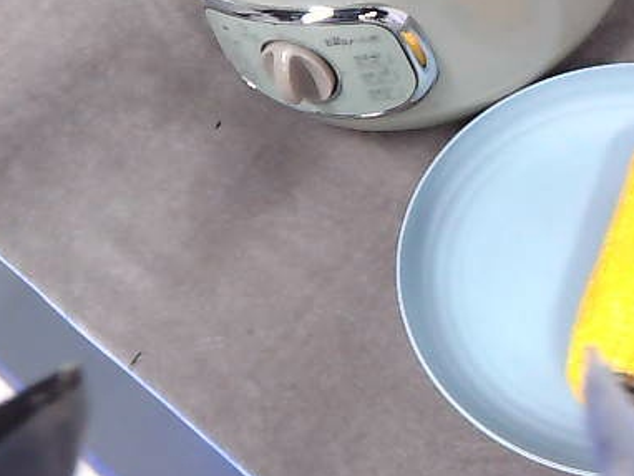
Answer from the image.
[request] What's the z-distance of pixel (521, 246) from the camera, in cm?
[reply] 36.8 centimetres
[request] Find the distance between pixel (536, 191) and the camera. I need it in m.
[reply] 0.377 metres
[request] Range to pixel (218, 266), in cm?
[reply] 43.5 centimetres
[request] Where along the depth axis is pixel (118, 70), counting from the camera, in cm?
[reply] 54.0 centimetres
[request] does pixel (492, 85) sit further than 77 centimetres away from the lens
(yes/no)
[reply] no
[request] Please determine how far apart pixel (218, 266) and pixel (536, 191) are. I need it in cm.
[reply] 18.3 centimetres
